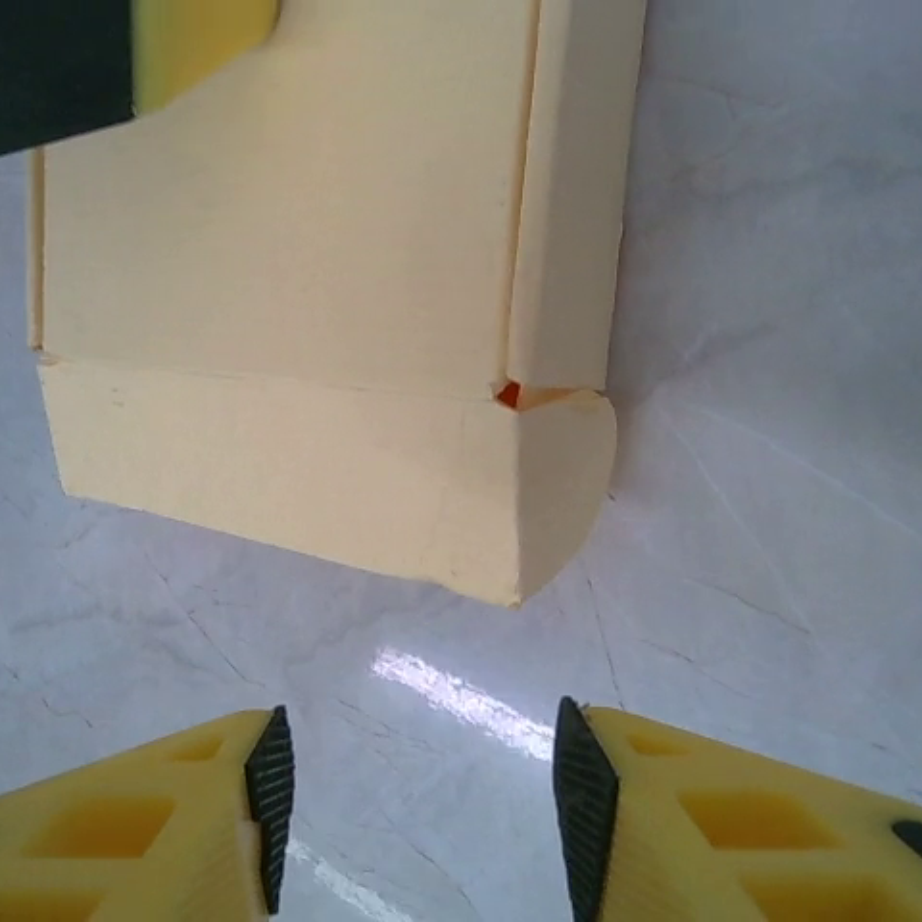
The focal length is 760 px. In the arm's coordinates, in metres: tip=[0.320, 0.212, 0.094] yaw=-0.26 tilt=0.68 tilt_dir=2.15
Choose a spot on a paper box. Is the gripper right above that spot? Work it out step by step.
Paper box: at (323, 287)
Where the gripper would land: (622, 614)
Offset right in the image ≈ -0.045 m
Offset up in the image ≈ 0.069 m
Image right, in the arm's axes = (cos(yaw), sin(yaw)) = (cos(-0.26), sin(-0.26)) = (0.966, -0.257)
Image up, in the arm's axes = (-sin(yaw), cos(yaw)) = (0.257, 0.966)
Move = offset right * image right + offset up * image up = -0.045 * (0.966, -0.257) + 0.069 * (0.257, 0.966) = (-0.026, 0.078) m
Target = tip + move = (0.320, 0.212) + (-0.026, 0.078) = (0.294, 0.290) m
Length of the move = sqrt((-0.026)^2 + 0.078^2) = 0.082 m
Lined up (within 0.02 m)? 0.082 >= 0.02, so no
